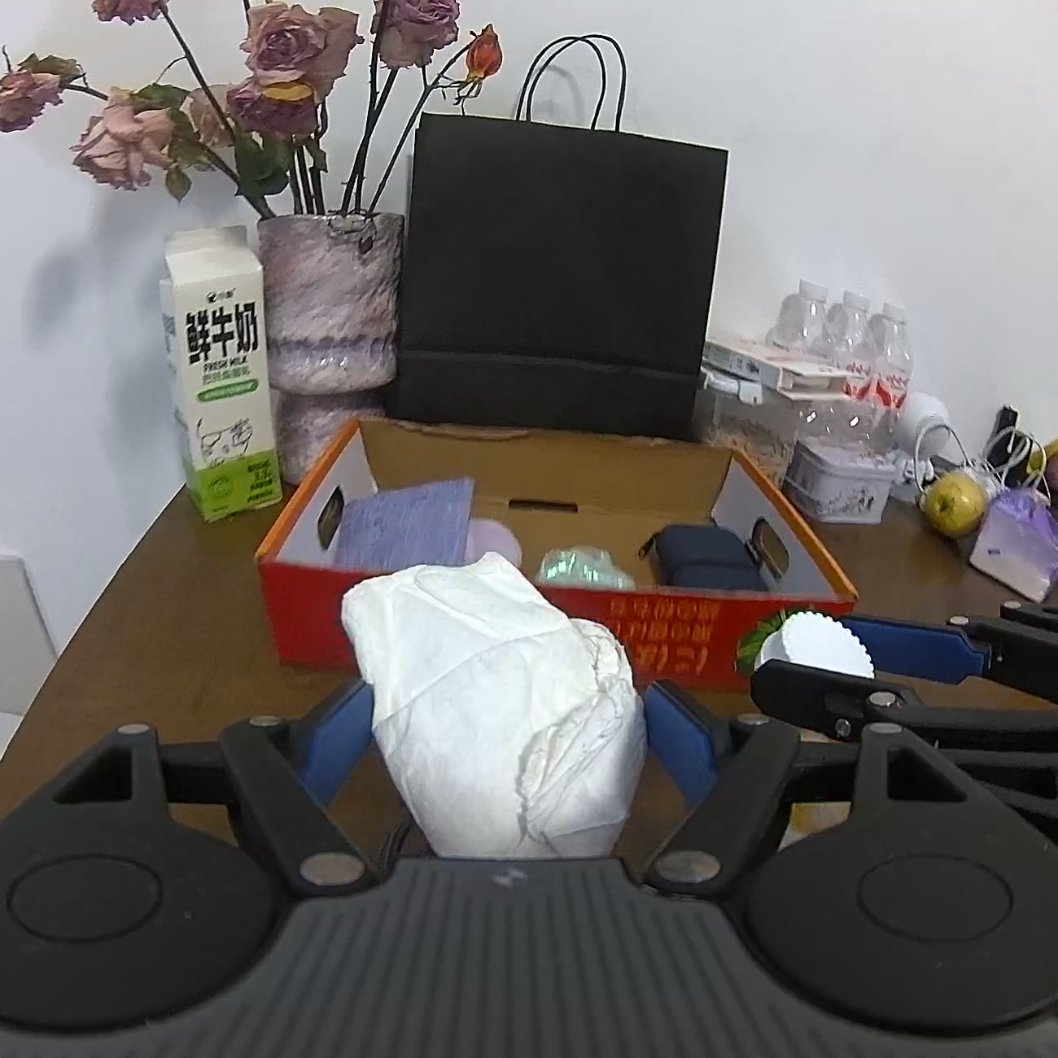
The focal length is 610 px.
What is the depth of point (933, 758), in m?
0.075
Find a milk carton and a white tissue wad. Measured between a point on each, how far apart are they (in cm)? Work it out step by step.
Milk carton: at (214, 325), depth ~ 38.6 cm
White tissue wad: at (508, 725), depth ~ 13.3 cm
Difference across the image ~ 29.6 cm
Depth difference = 38.6 - 13.3 = 25.3 cm
Straight-line distance = sqrt(difference across the image**2 + depth difference**2) = sqrt(29.6**2 + 25.3**2) = 38.9 cm
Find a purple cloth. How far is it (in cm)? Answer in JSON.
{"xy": [391, 531], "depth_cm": 37.6}
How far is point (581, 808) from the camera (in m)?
0.124
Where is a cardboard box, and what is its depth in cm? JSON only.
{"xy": [562, 490], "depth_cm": 50.5}
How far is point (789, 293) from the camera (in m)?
0.560
